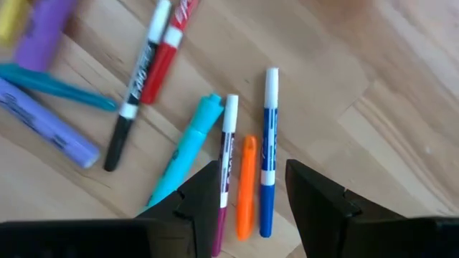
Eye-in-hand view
After turning the printed photo 360 degrees, which side of the red marker at (169, 45) is the blue-and-white marker at (271, 90) on, right or left? Answer: Right
If I tell someone standing where the camera is to look right of the red marker at (169, 45) to find the blue-and-white marker at (271, 90), is that correct advice? Answer: Yes
With image rows numbered from the top starting at zero, is the row number of the red marker at (169, 45) smaller than that of the blue-and-white marker at (271, 90)? Answer: Yes
Cropping slivers off the image's lower edge, which object is lost sooner, the teal marker at (209, 110) or the red marker at (169, 45)? Answer: The teal marker
